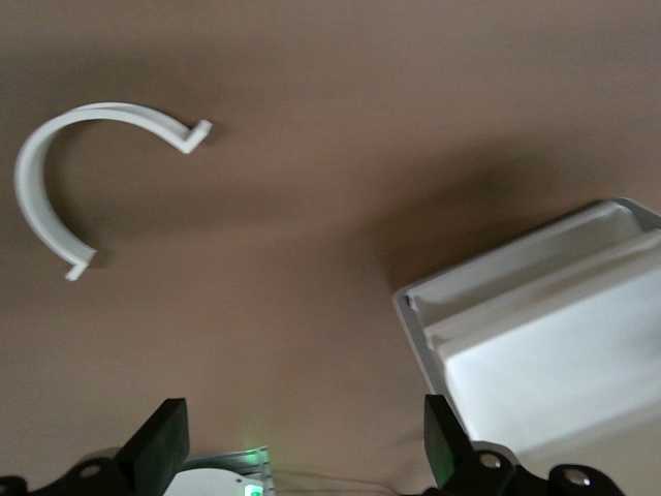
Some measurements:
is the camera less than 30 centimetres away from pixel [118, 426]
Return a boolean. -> False
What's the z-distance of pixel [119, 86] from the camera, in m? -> 0.315 metres.
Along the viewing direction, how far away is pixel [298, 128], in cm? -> 35.4 centimetres.
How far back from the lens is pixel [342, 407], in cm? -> 57.3 centimetres.
